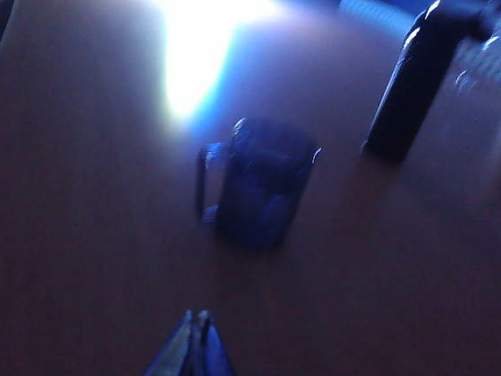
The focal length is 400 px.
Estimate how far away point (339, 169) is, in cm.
53.0
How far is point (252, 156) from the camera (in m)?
0.330
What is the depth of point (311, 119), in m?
0.653
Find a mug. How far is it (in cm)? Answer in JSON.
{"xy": [268, 156], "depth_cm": 34.0}
